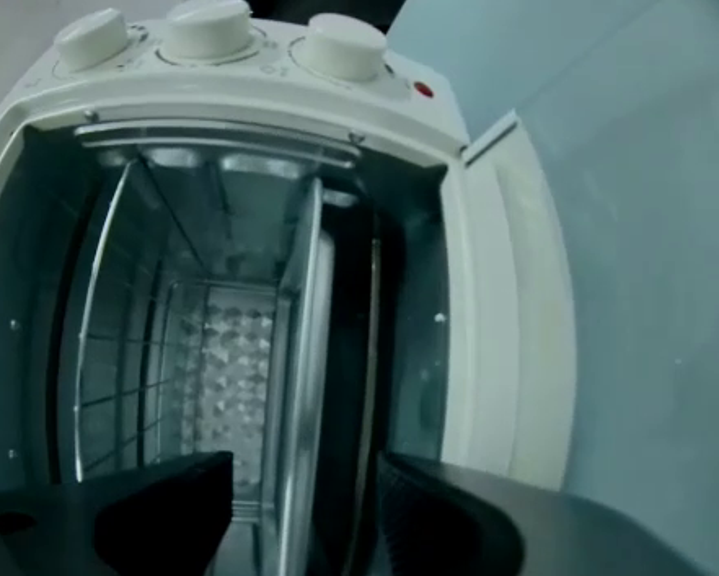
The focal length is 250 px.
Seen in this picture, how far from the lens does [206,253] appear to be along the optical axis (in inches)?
8.48

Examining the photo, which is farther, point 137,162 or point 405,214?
point 405,214

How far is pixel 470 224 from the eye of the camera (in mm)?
109

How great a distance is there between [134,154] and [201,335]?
0.772 feet

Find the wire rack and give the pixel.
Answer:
[116, 384]

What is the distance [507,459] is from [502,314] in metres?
0.050

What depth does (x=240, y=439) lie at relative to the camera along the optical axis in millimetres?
245

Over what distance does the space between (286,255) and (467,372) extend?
0.183 meters

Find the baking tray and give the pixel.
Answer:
[300, 384]

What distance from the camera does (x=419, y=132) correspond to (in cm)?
11.2

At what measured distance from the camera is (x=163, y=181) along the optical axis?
113 mm

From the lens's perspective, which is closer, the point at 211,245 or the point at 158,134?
the point at 158,134

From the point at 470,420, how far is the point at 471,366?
20mm

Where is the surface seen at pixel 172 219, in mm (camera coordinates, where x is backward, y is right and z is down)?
(-148, -133, -56)

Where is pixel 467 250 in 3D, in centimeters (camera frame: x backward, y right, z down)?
(-10.7, 4.6, -1.7)

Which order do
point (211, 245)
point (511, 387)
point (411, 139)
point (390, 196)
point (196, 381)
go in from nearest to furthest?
point (511, 387) → point (411, 139) → point (390, 196) → point (211, 245) → point (196, 381)

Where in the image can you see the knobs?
[211,25]

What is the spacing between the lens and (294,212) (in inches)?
6.30

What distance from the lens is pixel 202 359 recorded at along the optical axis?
0.848 ft

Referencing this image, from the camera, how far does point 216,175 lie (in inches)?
4.64
